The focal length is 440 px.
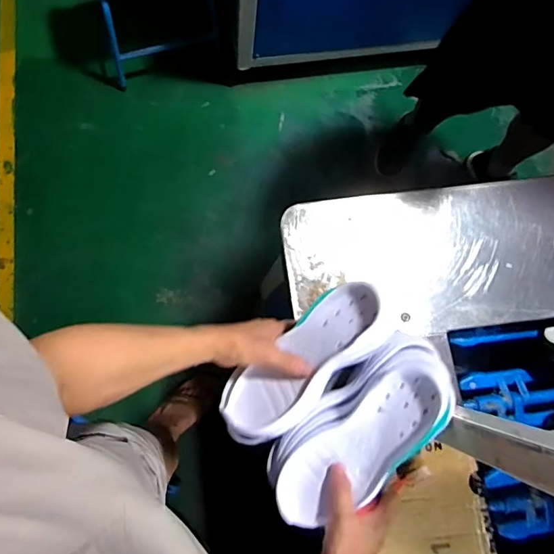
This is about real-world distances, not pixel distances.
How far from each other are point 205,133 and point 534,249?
104.5 cm

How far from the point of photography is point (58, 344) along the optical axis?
16.60 inches

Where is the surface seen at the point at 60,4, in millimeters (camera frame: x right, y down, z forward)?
(-788, -996, 1418)

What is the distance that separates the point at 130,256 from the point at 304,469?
41.57 inches

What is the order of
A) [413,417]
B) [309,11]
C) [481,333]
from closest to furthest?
[413,417], [481,333], [309,11]

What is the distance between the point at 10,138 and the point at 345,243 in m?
1.273

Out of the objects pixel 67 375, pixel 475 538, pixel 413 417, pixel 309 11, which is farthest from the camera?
pixel 309 11

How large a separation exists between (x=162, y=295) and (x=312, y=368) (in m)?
0.929

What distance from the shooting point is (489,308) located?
75.5cm

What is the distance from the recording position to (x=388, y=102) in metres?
1.536

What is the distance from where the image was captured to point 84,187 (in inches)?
55.58

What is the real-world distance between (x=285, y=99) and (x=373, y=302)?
44.85 inches

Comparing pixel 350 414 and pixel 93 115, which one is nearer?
pixel 350 414

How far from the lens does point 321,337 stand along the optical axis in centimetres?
60.1

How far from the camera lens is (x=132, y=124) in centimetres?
141.4

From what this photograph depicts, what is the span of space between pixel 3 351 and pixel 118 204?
1.217 metres

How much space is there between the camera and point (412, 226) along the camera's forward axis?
30.05 inches

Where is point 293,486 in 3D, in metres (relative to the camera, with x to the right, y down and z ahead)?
(0.017, 0.267, 0.606)

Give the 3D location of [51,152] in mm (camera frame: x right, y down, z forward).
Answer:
(-765, -422, 1368)

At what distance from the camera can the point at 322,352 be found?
59.5 cm

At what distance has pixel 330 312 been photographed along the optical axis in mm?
599

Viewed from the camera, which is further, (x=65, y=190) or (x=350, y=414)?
(x=65, y=190)

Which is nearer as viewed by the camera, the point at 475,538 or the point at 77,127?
the point at 475,538
